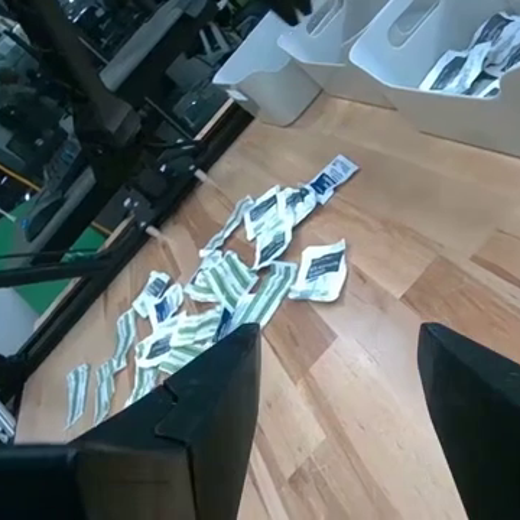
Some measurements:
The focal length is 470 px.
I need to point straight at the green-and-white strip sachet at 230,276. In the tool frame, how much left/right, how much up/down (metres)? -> left 0.079 and down 0.116
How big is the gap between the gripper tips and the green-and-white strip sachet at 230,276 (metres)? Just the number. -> 0.348
